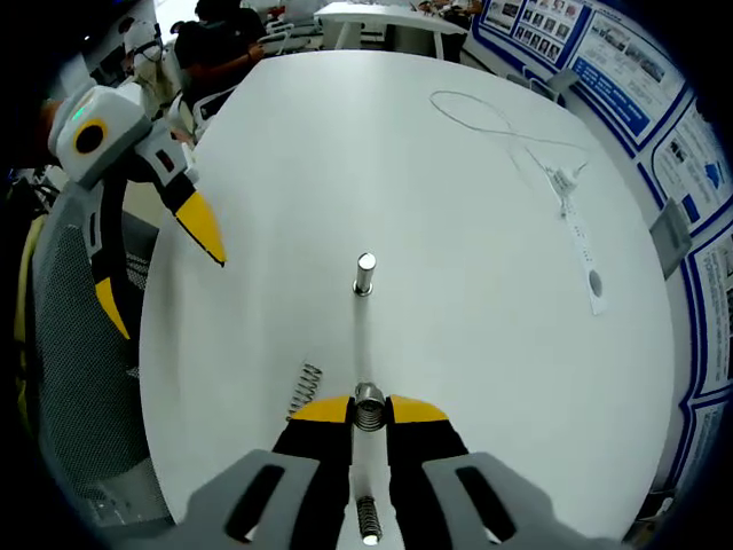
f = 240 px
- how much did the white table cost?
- i can't tell the table's price from a photo.
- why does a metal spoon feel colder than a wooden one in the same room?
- metal conducts heat away from your hand faster than wood does, so it feels colder.
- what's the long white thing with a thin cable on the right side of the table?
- it looks like a white power strip with its cord.
- From where this photo was taken, how far away is the spot at pixel column 243, row 127?
- 10.7 in
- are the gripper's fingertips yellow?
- yes, the fingertips are yellow.
- depth from camera for the held spring at pixel column 369, row 407
- 4.4 in
